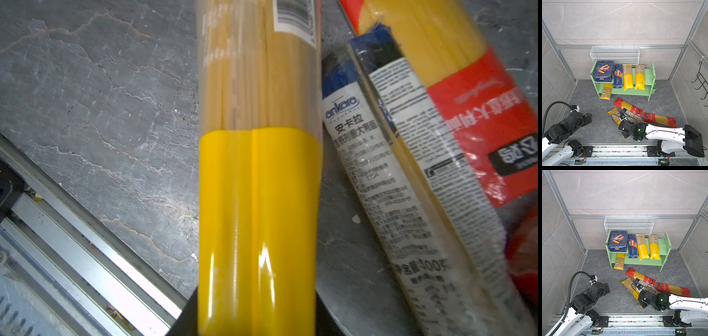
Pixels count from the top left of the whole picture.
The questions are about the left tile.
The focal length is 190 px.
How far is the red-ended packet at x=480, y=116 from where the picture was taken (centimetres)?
It's 15.0 cm away.
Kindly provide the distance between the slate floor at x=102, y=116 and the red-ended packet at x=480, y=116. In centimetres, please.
Around 35.6 cm, point to point.
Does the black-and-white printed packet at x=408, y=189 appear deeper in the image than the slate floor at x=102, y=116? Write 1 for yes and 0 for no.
0
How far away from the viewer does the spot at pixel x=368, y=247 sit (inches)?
About 6.8 in from the camera.
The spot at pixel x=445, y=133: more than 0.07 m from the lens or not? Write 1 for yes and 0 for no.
1
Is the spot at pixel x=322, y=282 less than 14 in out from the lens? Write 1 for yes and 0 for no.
1
